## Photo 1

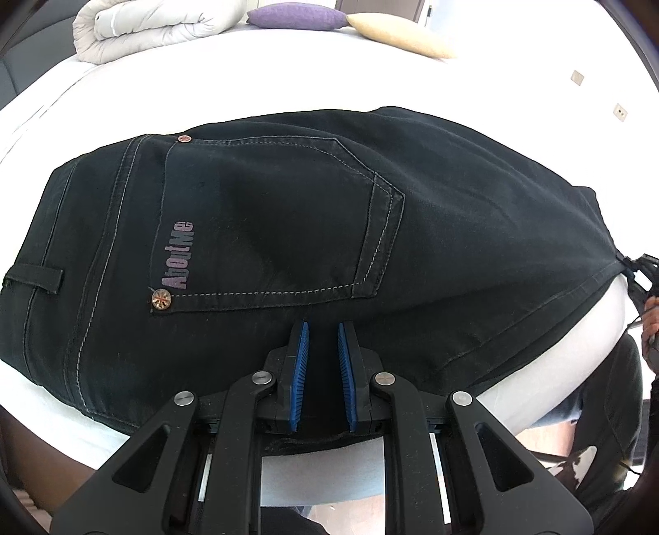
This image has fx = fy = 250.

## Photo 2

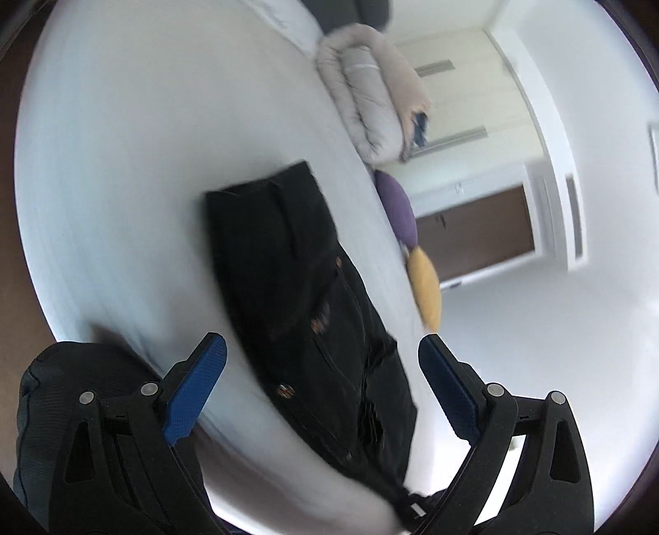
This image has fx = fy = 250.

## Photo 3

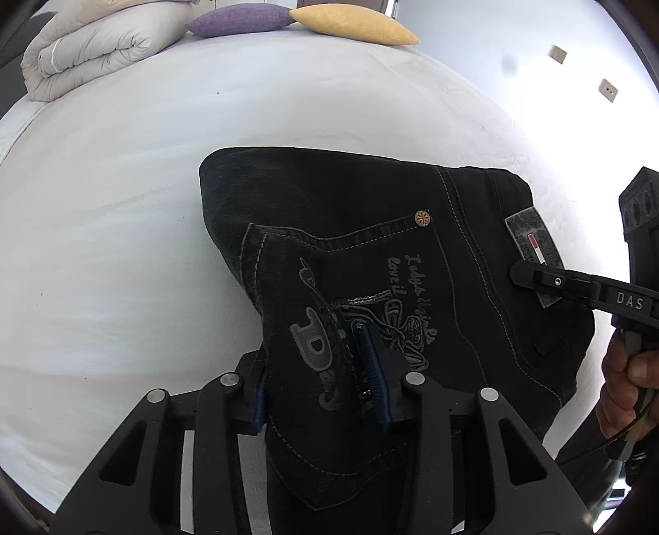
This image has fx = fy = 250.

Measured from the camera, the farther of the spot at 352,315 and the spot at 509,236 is the spot at 509,236.
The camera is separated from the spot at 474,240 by 17 cm.
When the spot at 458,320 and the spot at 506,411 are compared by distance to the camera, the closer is the spot at 506,411.
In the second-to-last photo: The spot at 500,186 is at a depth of 261 cm.
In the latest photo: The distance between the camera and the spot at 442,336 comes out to 13 cm.
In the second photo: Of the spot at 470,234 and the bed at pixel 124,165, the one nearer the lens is the bed at pixel 124,165.
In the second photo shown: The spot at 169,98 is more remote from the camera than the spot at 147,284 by 4 cm.
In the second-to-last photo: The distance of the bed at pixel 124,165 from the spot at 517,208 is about 380 cm.
